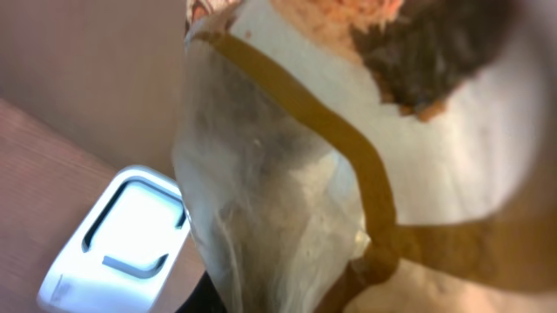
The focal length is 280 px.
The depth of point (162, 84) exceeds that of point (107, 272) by 0.08 meters.
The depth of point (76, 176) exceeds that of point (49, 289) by 0.08 meters.
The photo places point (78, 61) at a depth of 0.33 meters.
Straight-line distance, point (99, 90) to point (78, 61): 0.04 meters.
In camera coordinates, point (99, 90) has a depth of 0.34 meters.
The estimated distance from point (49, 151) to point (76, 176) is 0.04 meters.
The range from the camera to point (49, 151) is 0.34 meters.
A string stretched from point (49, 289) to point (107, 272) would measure 0.06 meters.
